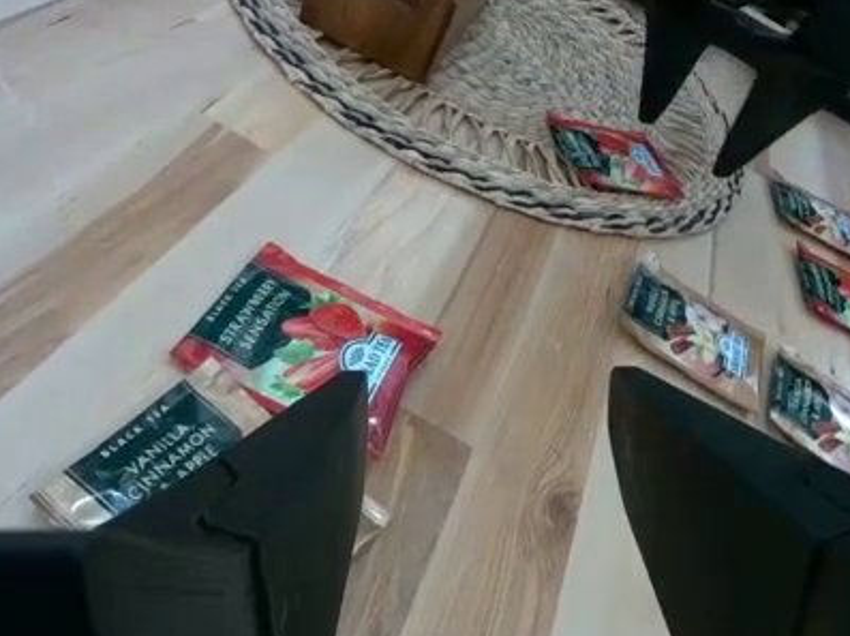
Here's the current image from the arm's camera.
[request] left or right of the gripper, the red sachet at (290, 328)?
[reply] Left
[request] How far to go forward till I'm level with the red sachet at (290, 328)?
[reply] 0.131m
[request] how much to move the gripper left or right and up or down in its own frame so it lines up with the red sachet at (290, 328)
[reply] 0.061m to the left, 0.045m down
